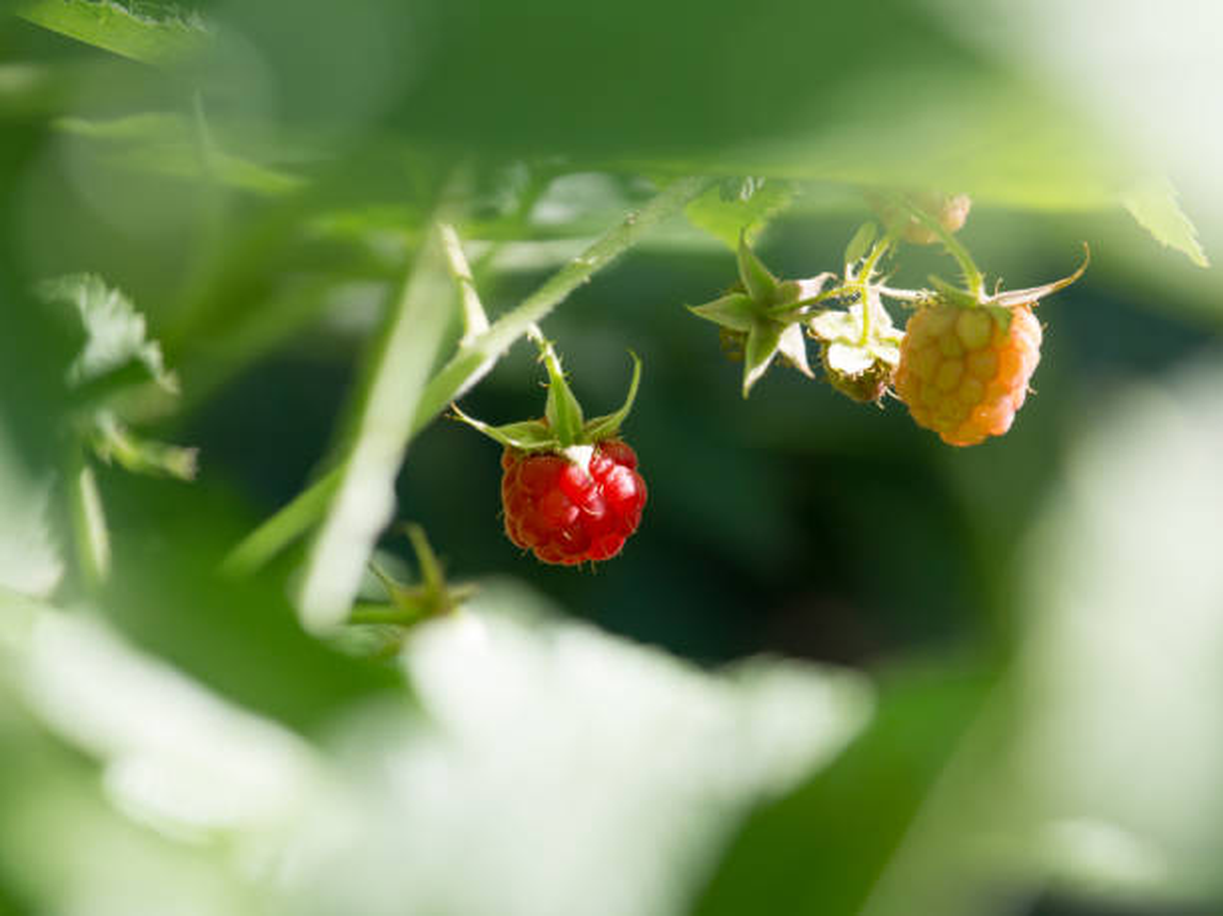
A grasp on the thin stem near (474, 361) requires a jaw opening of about 3 millimetres.
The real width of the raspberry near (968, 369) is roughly 16 millimetres.
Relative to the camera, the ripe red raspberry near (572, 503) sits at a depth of 262 millimetres.
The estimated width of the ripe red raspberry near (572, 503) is 17 millimetres.
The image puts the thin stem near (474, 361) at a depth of 217 millimetres.
